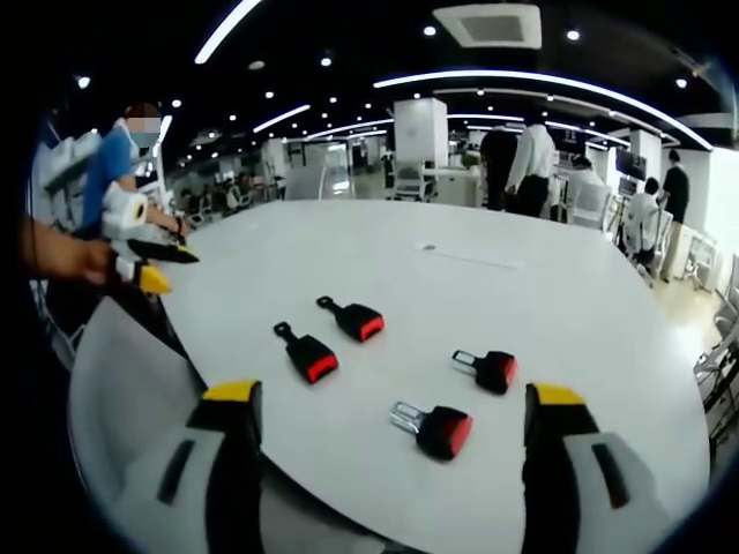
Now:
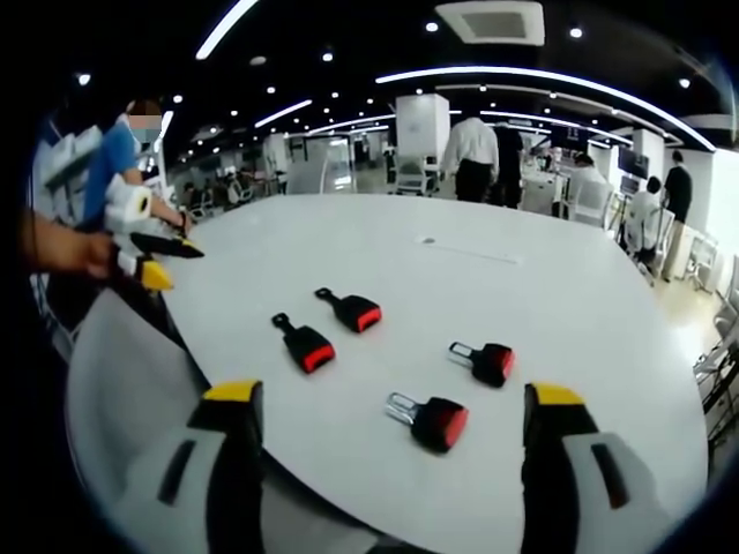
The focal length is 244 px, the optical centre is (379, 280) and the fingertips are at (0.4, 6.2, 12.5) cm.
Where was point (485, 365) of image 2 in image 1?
[488, 372]
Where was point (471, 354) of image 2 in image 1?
[474, 362]
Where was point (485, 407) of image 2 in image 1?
[489, 415]
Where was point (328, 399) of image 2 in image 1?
[332, 409]
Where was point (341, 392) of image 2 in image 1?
[345, 402]
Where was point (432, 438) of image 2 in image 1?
[437, 446]
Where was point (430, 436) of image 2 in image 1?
[435, 444]
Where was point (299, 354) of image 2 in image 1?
[302, 365]
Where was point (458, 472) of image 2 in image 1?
[462, 478]
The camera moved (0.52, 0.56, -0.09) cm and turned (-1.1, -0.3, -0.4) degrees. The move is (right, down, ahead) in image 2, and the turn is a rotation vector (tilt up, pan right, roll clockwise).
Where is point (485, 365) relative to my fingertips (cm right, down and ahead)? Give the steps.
Same point in image 1: (488, 372)
Lens distortion: too large to triangulate
Depth ≈ 26.4 cm
Right of the camera ≈ 12.8 cm
Down from the camera ≈ 10.3 cm
From the fingertips = (right, down, depth) - fingertips = (12.8, 10.3, 26.4) - (0.4, 6.2, 12.5) = (12.4, 4.1, 13.9) cm
Would closing now pinch that exact spot? no
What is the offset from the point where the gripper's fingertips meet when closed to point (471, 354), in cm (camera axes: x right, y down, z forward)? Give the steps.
Same point in image 1: (474, 362)
Lens distortion: small
Without the rotation = (474, 362) rotated by (1.1, 0.3, 0.4) degrees = (474, 358)
Disparity in y = 358 - 354 = 4 px, too small to triangulate
Depth ≈ 29.2 cm
Right of the camera ≈ 12.0 cm
Down from the camera ≈ 9.8 cm
From the fingertips = (right, down, depth) - fingertips = (12.0, 9.8, 29.2) - (0.4, 6.2, 12.5) = (11.6, 3.6, 16.7) cm
Would closing now pinch that exact spot? no
